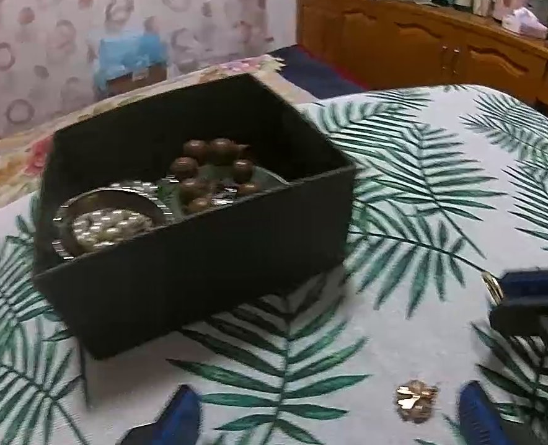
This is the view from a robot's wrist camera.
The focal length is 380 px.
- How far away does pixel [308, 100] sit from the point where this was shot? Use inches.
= 42.1
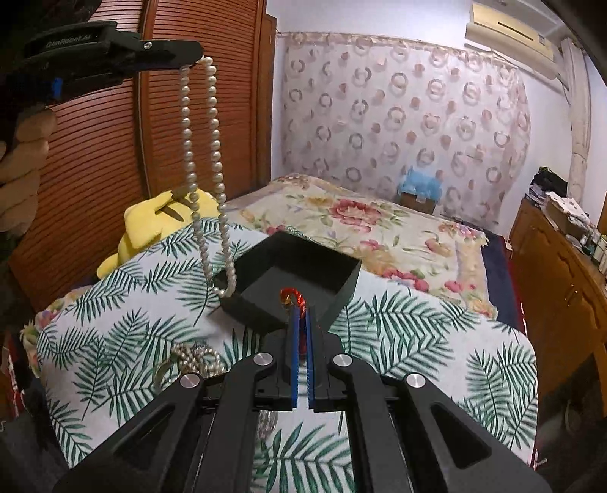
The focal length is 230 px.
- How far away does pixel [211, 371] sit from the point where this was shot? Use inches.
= 8.2
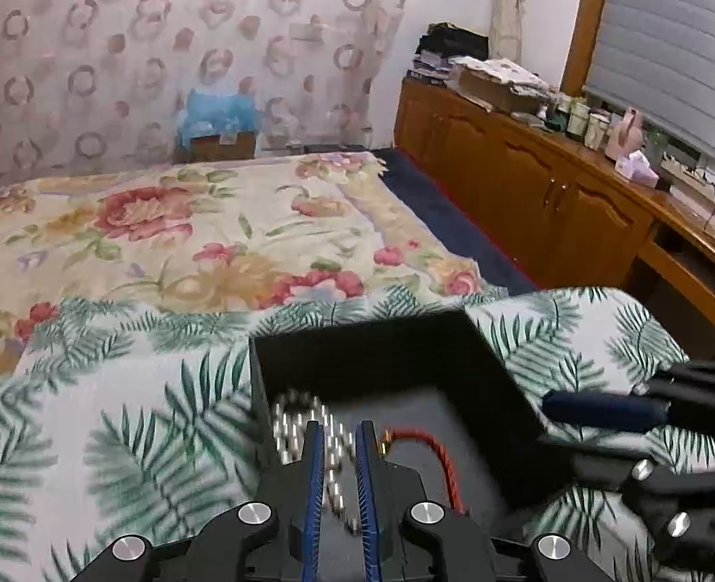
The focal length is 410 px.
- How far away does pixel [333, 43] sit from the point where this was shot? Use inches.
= 69.1
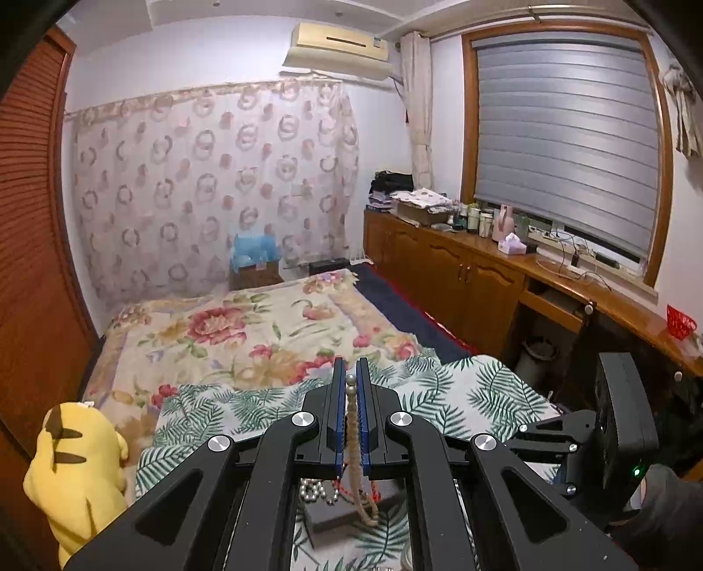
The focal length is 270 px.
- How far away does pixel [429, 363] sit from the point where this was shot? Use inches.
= 35.0
